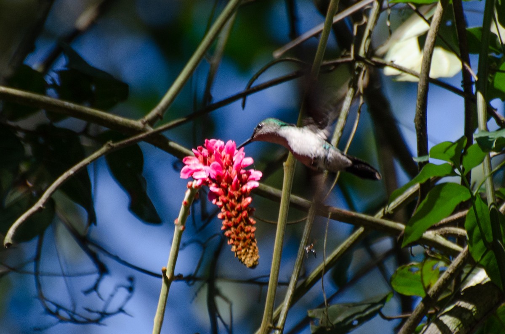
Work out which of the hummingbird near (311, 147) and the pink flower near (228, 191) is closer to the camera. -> the pink flower
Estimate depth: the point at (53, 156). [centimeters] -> 58.0 cm
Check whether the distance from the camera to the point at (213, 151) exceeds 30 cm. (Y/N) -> Y
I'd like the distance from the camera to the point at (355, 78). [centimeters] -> 55.8 cm
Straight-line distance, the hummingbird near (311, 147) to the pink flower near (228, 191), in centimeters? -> 11.1 cm
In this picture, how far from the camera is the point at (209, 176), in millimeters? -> 425 mm
